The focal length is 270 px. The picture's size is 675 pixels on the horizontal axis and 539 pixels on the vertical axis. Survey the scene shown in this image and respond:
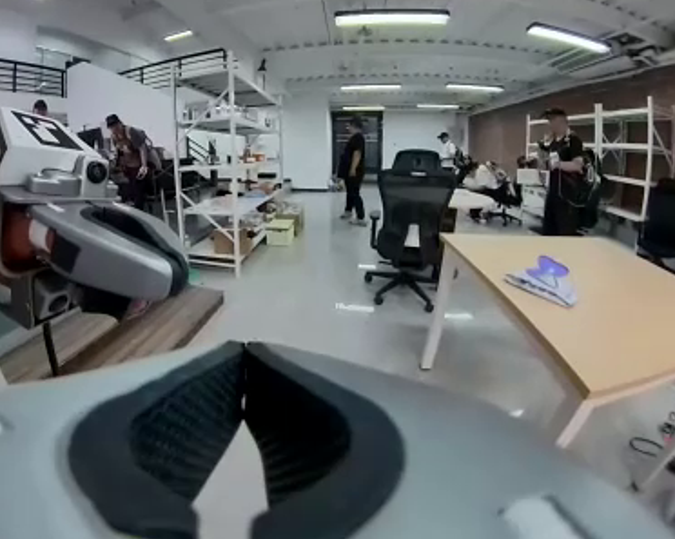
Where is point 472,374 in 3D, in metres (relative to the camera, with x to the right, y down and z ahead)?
(0.824, 0.637, 1.685)

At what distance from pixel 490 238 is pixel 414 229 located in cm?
72.3

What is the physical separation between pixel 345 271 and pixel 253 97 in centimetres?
242.2

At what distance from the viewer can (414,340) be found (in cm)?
197.0

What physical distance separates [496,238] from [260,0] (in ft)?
9.822

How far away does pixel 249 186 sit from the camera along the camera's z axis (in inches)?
134.53

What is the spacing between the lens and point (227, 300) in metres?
2.152

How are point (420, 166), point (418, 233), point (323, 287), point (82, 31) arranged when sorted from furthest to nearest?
point (82, 31)
point (323, 287)
point (418, 233)
point (420, 166)

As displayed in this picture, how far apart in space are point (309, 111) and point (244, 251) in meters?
4.229

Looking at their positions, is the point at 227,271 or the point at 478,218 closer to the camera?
the point at 227,271

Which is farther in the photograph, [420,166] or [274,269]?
[274,269]

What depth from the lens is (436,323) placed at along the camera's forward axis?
155.5cm

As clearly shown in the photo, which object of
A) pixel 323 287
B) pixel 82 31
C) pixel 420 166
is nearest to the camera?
pixel 420 166

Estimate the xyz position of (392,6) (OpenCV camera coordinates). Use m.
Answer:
(0.953, -3.101, 2.542)

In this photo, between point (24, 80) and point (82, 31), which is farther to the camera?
point (82, 31)

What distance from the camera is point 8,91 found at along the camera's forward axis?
2.415m

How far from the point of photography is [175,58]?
517.8 centimetres

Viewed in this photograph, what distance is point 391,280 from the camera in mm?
2759

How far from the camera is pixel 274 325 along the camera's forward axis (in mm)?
1961

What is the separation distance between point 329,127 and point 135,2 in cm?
640.1

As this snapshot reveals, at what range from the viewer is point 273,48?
361.6 centimetres

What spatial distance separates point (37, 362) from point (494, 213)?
6.670 meters

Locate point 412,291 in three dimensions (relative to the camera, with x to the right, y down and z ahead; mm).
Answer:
(677, 201, 2604)
